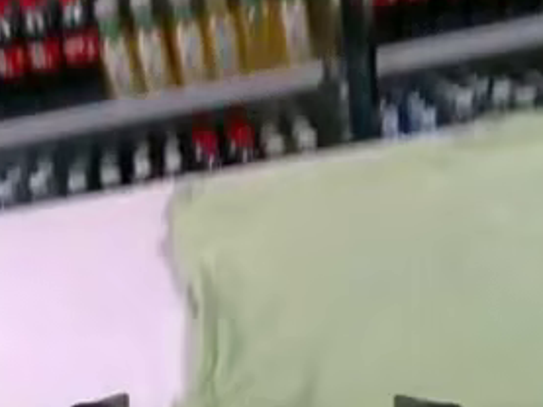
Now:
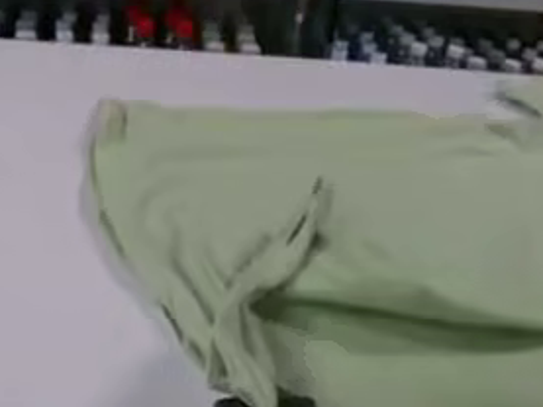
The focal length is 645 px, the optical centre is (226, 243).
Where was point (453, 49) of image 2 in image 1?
[499, 89]
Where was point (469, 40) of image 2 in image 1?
[515, 73]
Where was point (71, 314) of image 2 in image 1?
[183, 406]
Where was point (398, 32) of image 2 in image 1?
[443, 84]
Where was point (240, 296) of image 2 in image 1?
[302, 369]
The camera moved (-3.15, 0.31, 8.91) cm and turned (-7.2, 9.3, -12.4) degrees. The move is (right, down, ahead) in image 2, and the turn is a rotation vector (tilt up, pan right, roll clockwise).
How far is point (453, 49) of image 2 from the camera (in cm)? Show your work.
Match in image 1: (499, 89)
Lens distortion: small
With the camera's turn undone = (499, 89) rotated by (7.2, -9.3, 12.4) degrees = (424, 63)
Parallax in x = 424 - 453 = -29 px
Pixels from centre = 424 - 226 = 198 px
Depth = (focal length * move right - pixels from centre * move ahead) / parallax = (645 * (-3.15) - 198 * 8.91) / (-29) = (-2031.75 - 1764.18) / (-29) = -3795.93 / (-29) = 130.9 cm
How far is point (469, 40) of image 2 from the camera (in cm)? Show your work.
Match in image 1: (515, 73)
Lens distortion: small
With the camera's turn undone = (515, 73) rotated by (7.2, -9.3, 12.4) degrees = (442, 51)
Parallax in x = 442 - 469 = -27 px
Pixels from centre = 442 - 226 = 216 px
Depth = (focal length * move right - pixels from centre * move ahead) / parallax = (645 * (-3.15) - 216 * 8.91) / (-27) = (-2031.75 - 1924.56) / (-27) = -3956.31 / (-27) = 146.5 cm
